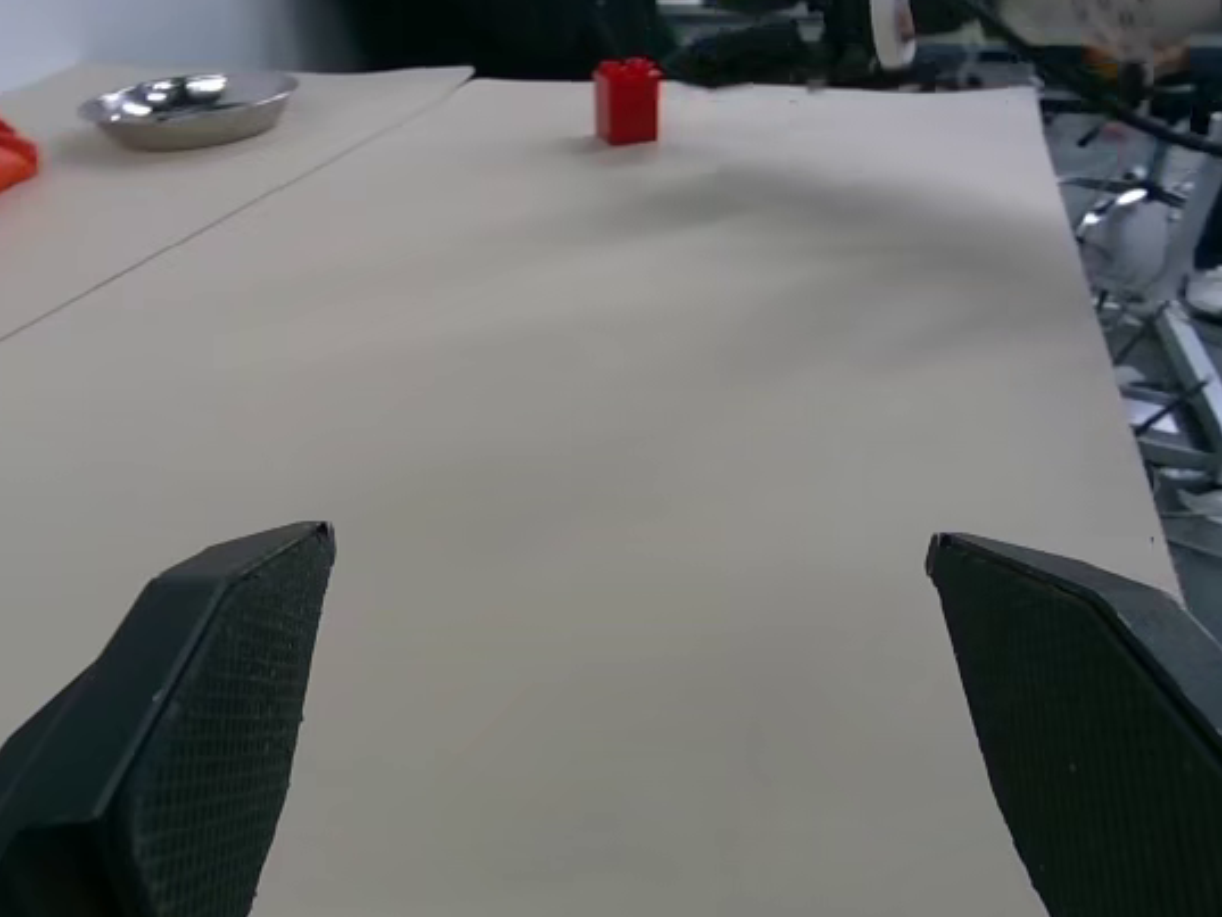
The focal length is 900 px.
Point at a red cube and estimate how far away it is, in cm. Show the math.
Position in the image: (629, 85)
Edges: (597, 102), (658, 102)
Size in pixels = 658 - 597 = 61 px
Actual size: about 3.7 cm
Depth = focal length * actual size / size in pixels = 900 * 3.7 / 61 = 54.6 cm
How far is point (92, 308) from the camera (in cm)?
40.7
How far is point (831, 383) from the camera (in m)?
0.298
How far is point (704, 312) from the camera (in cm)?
34.7
